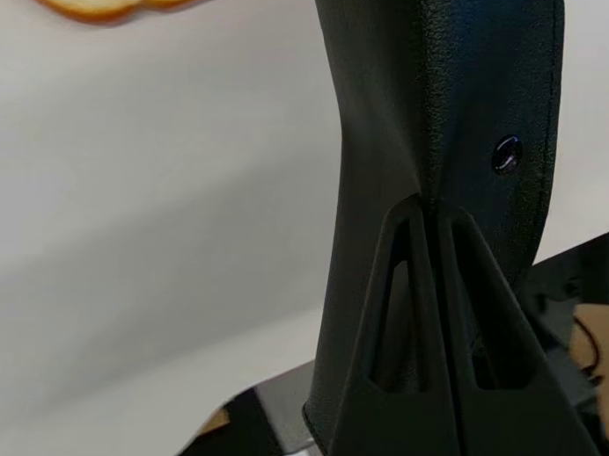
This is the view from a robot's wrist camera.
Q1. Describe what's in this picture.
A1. A close-up of black gripper fingers at a dark leather-like case with a shiny snap, over a white surface with a bit of something orange-edged at the top left.

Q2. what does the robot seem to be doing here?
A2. It seems to be gripping or handling a dark leather-like item above a white surface.

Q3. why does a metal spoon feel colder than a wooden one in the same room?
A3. Metal conducts heat away from your hand faster than wood does.

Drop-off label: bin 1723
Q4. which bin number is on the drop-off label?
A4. Bin 1723

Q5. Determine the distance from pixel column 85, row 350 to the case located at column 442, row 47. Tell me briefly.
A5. roughly 23.1 cm

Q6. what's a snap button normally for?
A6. Fastening a flap closed

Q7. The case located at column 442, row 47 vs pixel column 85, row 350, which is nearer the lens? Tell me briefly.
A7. The case located at column 442, row 47.

